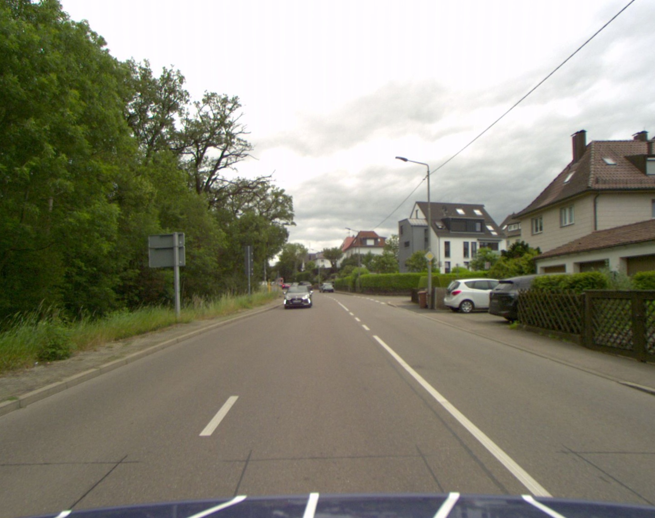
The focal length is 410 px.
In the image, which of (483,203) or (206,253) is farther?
(483,203)

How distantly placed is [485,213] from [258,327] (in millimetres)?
57587

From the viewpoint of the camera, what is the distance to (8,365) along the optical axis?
7.09m

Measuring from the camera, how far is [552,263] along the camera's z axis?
20466mm

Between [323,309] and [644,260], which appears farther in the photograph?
[323,309]

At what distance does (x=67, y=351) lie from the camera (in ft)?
27.6

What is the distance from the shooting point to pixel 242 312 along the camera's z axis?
22459 mm

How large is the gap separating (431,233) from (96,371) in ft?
188

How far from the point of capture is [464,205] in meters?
66.4

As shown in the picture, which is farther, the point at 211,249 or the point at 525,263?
the point at 211,249

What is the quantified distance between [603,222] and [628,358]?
19792 mm

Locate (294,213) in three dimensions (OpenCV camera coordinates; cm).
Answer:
(-602, -798, 7480)

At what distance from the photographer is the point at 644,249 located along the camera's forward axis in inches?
582

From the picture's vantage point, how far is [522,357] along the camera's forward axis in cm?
896

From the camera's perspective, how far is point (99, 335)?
33.7 ft

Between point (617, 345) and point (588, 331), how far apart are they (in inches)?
27.3

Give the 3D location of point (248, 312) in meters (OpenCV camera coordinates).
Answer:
(-4.38, 3.01, 22.55)

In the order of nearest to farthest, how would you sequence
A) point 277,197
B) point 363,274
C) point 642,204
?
point 642,204, point 363,274, point 277,197

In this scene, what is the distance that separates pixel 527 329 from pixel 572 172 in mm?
21753

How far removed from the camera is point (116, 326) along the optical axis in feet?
37.1

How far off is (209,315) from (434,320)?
33.7 ft

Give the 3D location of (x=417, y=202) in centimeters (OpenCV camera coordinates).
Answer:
(1382, -851, 6561)

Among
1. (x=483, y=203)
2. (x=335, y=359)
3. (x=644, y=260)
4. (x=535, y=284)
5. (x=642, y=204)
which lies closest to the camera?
(x=335, y=359)
